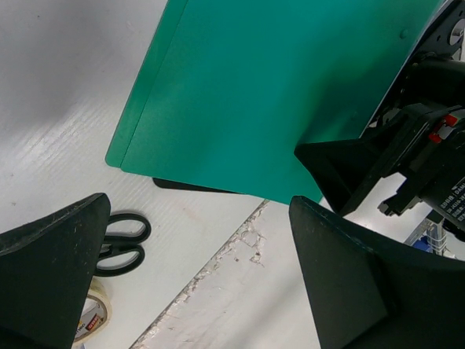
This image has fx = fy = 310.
- From the middle of the image, which direction, left or right, should a sideways sweep go so that it meets the tape roll at pixel (x=97, y=311) on its way to the border?
[a] right
[b] left
- b
- Would moving the gripper right in the camera's view bring it closer to the tape roll at pixel (x=97, y=311)?
[a] yes
[b] no
- b
- From the camera's view, which side of the gripper is the scissors at pixel (x=120, y=244) on, left or right?
[a] left
[b] right
- a
